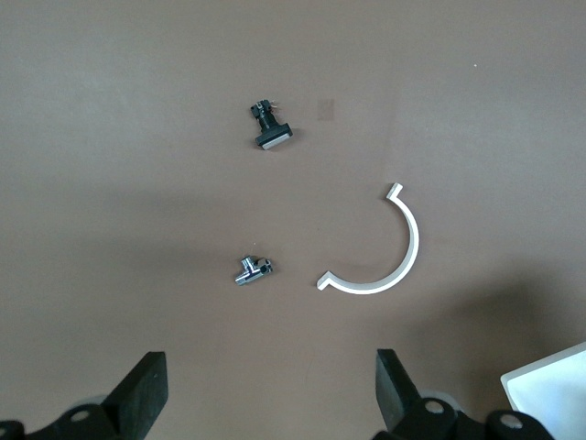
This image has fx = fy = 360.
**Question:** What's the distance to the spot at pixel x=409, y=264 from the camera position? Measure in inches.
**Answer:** about 21in

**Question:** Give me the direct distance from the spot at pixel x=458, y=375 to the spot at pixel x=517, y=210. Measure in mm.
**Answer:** about 278mm

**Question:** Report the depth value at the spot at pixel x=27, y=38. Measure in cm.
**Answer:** about 51cm

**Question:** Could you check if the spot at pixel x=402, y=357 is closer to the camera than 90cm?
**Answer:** yep

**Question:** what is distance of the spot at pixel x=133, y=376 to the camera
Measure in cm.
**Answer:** about 13cm

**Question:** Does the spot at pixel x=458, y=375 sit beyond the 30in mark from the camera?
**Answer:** nope

